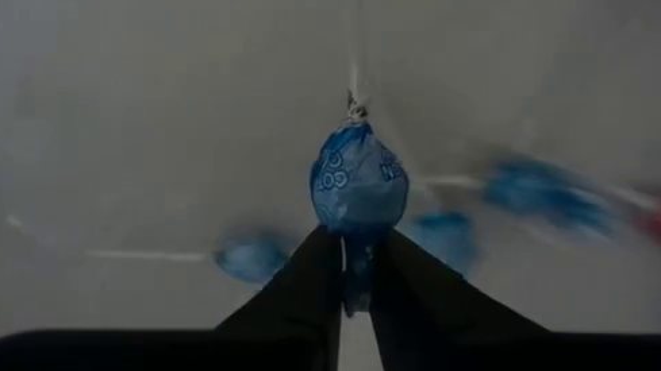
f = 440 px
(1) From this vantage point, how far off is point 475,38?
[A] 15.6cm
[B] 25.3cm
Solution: A
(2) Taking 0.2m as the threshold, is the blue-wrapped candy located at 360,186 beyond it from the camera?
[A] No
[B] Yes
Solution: A
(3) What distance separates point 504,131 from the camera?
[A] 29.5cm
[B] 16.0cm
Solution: B
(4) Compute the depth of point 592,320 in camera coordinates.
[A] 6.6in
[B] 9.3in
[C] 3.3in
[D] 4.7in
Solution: A
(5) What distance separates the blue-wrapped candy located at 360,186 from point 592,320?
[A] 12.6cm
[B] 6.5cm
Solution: A
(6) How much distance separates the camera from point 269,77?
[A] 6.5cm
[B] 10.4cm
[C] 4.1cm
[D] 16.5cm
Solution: D
